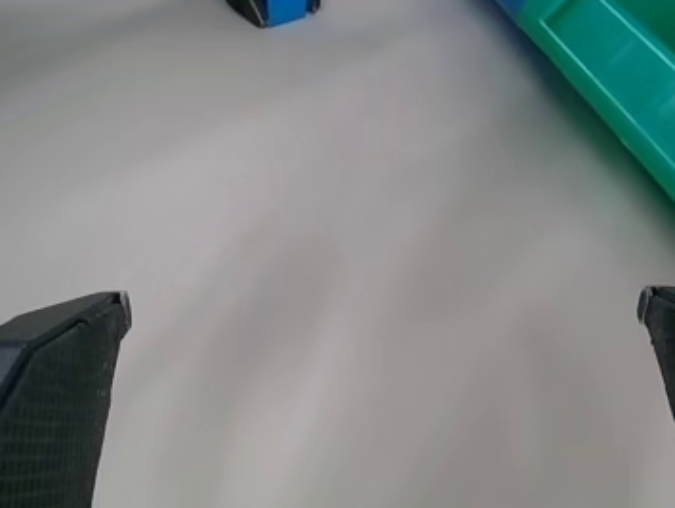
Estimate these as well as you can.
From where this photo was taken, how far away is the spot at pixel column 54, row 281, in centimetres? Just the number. 20.8
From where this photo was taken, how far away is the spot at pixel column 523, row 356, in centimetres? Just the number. 20.0
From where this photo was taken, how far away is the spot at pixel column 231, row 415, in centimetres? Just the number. 18.2
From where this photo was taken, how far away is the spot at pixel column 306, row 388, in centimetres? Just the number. 18.9
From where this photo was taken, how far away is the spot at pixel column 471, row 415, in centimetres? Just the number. 18.6
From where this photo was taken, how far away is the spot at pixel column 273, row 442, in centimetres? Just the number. 17.8
